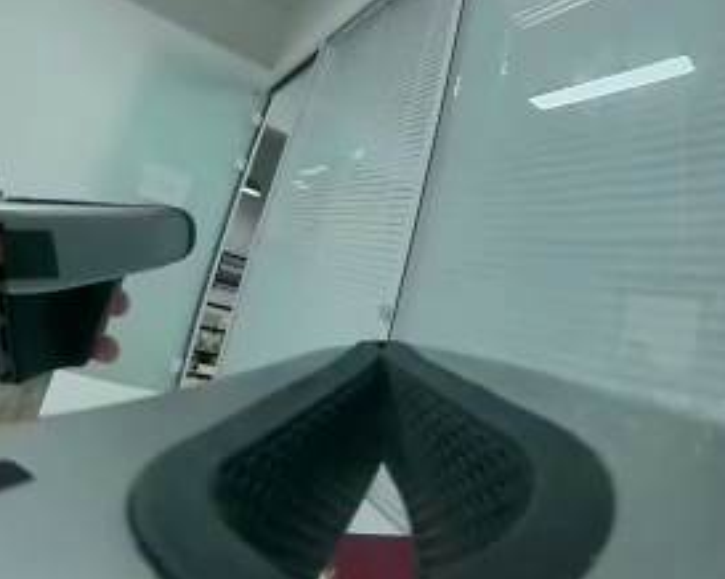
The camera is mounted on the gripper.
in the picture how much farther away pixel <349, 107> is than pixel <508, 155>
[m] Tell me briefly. Depth difference is 0.65 metres.
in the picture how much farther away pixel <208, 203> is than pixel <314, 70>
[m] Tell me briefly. Depth difference is 0.69 metres.
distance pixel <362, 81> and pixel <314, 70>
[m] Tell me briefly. The distance is about 0.62 metres.
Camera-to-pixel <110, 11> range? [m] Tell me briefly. Roughly 1.95 metres.
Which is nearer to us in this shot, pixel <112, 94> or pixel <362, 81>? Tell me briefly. Looks like pixel <362, 81>.
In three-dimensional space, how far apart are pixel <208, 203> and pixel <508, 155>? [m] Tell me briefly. Close to 2.21 metres.
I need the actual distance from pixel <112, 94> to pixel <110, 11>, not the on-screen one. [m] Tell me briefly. My estimate is 0.59 metres.
